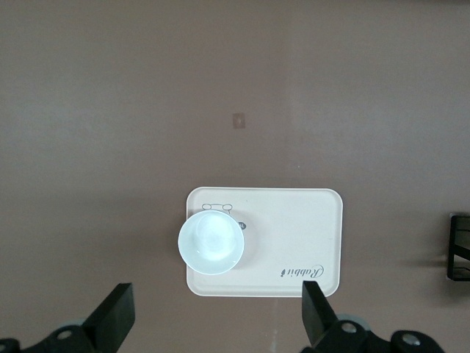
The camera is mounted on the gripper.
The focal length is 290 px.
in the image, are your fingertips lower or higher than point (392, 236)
The fingertips are lower in the image.
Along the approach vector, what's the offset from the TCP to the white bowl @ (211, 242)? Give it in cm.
It's 38.2 cm.
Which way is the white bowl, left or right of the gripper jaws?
left
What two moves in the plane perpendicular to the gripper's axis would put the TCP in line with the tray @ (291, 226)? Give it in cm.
The gripper should go 11.7 cm to the right and 6.5 cm down.
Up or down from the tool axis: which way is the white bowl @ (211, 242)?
Go down.
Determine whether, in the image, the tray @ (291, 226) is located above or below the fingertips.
The tray @ (291, 226) appears above the fingertips in the image.
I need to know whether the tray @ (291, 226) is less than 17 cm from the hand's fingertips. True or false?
false
